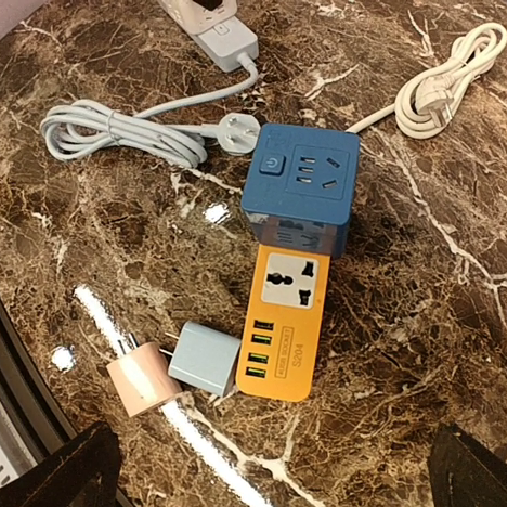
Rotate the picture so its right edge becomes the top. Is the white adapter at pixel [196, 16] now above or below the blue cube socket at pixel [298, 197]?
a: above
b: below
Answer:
b
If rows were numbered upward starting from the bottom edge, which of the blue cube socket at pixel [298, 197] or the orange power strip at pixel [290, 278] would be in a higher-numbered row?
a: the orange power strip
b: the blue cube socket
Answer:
b
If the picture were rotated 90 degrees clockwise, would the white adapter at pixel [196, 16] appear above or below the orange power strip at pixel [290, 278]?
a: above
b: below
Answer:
a
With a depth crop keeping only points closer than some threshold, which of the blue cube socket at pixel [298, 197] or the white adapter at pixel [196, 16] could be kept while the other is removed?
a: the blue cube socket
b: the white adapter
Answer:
a
